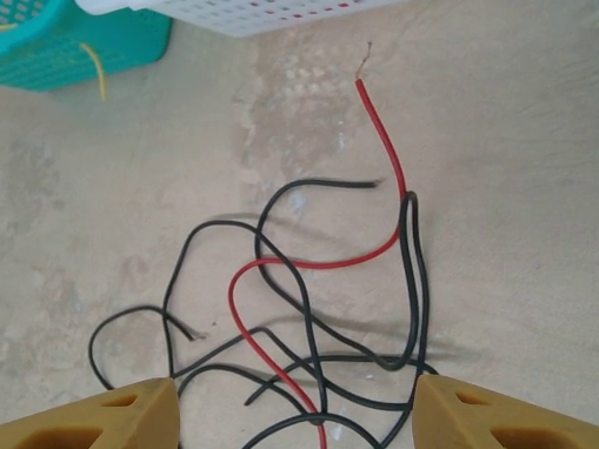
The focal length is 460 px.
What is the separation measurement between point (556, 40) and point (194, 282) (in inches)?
9.79

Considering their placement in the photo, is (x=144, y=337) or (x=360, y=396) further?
(x=144, y=337)

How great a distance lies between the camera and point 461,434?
70 millimetres

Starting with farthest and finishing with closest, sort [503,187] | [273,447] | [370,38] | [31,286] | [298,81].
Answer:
[31,286], [298,81], [370,38], [273,447], [503,187]

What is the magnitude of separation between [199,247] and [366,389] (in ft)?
0.489

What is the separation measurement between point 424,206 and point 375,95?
0.073m

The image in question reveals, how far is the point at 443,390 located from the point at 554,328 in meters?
0.142

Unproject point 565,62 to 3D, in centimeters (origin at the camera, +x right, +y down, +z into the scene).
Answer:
(12.3, -7.5, 21.7)

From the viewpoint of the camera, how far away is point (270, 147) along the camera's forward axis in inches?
11.88

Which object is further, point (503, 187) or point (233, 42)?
point (233, 42)

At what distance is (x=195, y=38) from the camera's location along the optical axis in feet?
1.196

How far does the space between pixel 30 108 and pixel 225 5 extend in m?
0.344

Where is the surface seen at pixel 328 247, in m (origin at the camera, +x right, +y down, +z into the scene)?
(0.017, 0.013, 0.264)

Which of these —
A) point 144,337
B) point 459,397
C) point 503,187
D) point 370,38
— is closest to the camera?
point 459,397

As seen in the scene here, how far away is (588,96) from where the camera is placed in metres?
0.208

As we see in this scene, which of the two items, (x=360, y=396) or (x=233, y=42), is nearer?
(x=360, y=396)

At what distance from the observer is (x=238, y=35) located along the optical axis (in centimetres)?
32.2

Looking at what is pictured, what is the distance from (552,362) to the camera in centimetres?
19.5

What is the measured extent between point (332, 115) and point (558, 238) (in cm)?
14.1

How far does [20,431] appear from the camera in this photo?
69mm

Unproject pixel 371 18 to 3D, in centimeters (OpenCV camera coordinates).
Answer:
(4.3, -12.4, 28.0)

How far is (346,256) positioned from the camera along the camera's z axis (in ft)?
0.843

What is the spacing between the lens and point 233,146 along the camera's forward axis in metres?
0.320
